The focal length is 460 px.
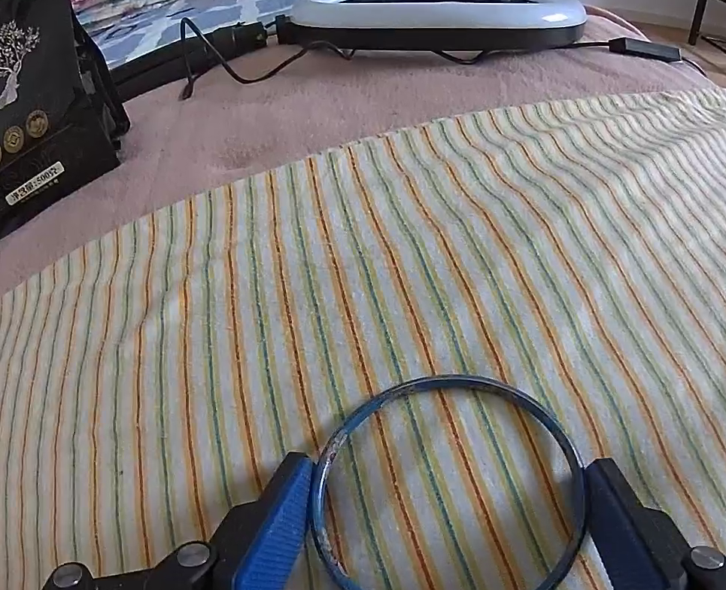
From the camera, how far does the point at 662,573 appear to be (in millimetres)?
56

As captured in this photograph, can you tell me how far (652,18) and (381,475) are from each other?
2088 mm

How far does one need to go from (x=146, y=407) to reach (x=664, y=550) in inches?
5.76

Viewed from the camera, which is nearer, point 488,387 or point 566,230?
point 488,387

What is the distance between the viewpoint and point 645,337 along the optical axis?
0.127 metres

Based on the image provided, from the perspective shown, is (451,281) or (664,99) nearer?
(451,281)

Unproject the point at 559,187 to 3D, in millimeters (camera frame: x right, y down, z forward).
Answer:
(79, -46, 175)

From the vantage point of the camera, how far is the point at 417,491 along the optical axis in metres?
0.108

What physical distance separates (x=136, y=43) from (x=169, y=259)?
57.4cm

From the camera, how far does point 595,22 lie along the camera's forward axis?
1.181 ft

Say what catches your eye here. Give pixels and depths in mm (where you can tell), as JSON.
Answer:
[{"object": "blue bangle", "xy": [450, 506]}, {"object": "striped towel", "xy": [518, 260], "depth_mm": 152}]

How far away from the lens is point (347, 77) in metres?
0.282

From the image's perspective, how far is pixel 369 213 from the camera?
0.179 m

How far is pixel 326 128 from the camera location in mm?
239

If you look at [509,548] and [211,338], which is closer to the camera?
[509,548]

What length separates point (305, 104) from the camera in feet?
0.860

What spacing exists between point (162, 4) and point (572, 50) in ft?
2.819

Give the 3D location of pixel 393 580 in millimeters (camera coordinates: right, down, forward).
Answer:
(5, 67, 94)
